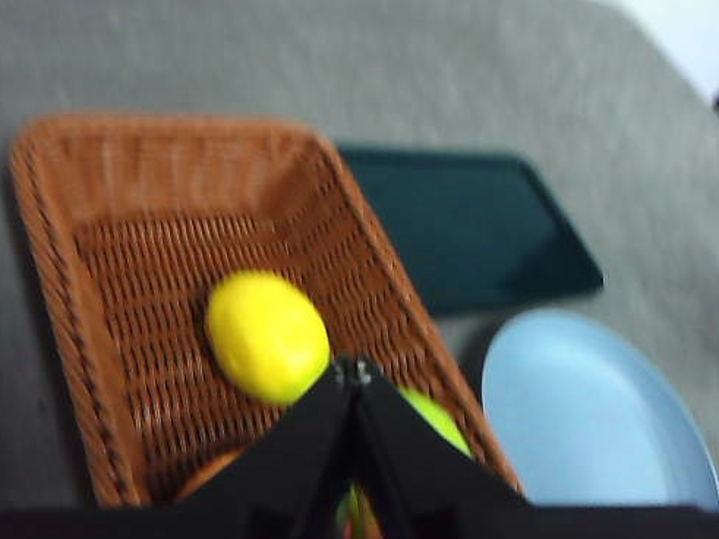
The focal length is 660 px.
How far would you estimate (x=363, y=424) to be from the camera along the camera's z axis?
0.106 meters

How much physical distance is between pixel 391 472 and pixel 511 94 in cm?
70.5

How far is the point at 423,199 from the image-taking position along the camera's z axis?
548 mm

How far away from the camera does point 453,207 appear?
56.0cm

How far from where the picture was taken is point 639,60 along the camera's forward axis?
989 mm

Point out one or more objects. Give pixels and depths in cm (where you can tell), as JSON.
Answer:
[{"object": "brown wicker basket", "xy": [65, 229]}, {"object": "lemon", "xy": [265, 336], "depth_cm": 33.0}]

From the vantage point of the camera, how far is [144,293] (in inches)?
14.61

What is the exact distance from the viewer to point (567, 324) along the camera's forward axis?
50.9 cm

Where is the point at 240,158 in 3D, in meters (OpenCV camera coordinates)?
(-0.076, -0.071, 0.422)

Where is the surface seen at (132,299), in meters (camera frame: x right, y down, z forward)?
(-0.125, 0.016, 0.366)

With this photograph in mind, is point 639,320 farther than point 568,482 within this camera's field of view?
Yes

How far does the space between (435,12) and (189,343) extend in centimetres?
56.0

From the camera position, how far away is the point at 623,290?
614 mm

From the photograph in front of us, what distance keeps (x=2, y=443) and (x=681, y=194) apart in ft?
2.434

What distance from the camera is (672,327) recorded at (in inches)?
24.33

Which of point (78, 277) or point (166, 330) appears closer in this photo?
point (78, 277)

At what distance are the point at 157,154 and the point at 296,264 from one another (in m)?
0.112
